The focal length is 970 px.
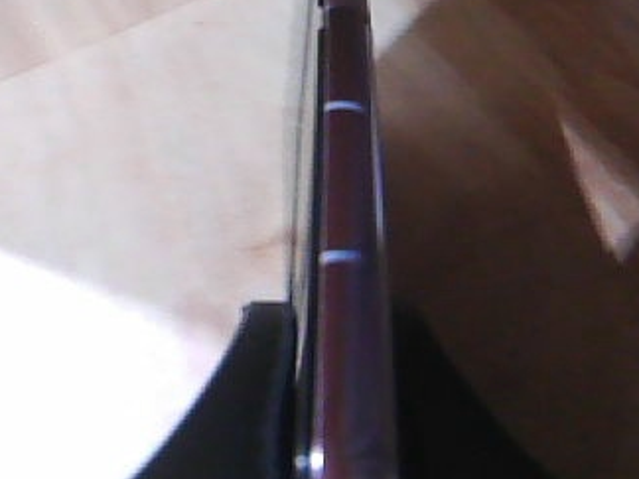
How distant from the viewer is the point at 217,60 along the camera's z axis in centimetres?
28.0

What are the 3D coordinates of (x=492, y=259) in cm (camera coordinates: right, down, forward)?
(3.7, 0.4, 20.8)

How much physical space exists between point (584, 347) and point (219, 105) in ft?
0.403

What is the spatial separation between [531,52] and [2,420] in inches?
6.04

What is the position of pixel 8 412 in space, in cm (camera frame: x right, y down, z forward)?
(-6.4, 3.5, 20.8)

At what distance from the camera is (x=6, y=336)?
0.223 meters

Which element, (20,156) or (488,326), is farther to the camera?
(20,156)

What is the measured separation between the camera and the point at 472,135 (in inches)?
9.19

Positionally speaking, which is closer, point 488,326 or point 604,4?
point 488,326

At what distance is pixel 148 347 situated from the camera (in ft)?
0.690

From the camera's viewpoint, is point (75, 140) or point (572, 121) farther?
point (75, 140)

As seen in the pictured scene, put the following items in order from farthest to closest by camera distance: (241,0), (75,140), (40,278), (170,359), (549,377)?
1. (241,0)
2. (75,140)
3. (40,278)
4. (170,359)
5. (549,377)

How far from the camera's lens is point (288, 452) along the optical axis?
91 mm

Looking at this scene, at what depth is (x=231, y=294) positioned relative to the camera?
0.705ft

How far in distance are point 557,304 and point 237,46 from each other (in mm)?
132

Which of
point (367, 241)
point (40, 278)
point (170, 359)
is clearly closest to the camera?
point (367, 241)

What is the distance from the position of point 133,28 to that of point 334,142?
20.8 centimetres

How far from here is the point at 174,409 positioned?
19.8cm

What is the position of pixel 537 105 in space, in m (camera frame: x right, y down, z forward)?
(0.053, -0.033, 0.235)

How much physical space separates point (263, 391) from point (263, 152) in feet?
0.510

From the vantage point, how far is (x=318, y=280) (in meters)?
0.101

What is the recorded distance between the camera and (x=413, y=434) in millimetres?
90
